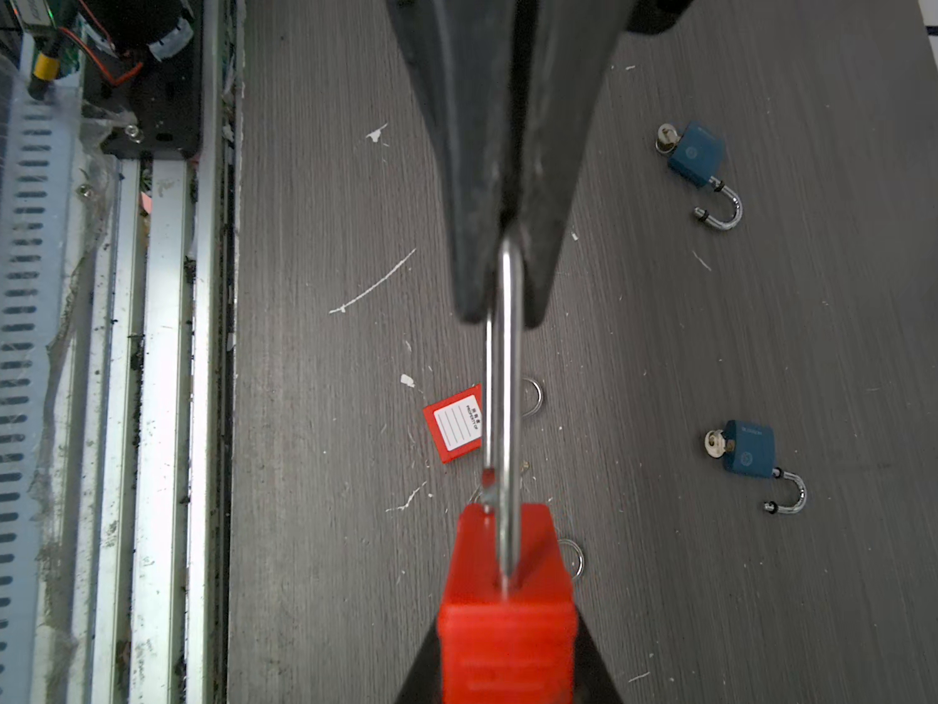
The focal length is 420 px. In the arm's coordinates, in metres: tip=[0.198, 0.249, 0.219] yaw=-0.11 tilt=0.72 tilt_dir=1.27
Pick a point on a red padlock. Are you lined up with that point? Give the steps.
Red padlock: pixel (505, 677)
Going straight down, the gripper lands at: (503, 619)
Offset right in the image ≈ -0.005 m
Offset up in the image ≈ 0.001 m
Image right, in the arm's axes = (cos(yaw), sin(yaw)) = (cos(-0.11), sin(-0.11)) = (0.994, -0.110)
Image up, in the arm's axes = (-sin(yaw), cos(yaw)) = (0.110, 0.994)
Move = offset right × image right + offset up × image up = -0.005 × (0.994, -0.110) + 0.001 × (0.110, 0.994) = (-0.005, 0.002) m
Goal = tip + move = (0.198, 0.249) + (-0.005, 0.002) = (0.193, 0.251) m
Distance to move = √((-0.005)² + 0.002²) = 0.005 m
Lined up (within 0.02 m)? 0.005 < 0.02, so yes
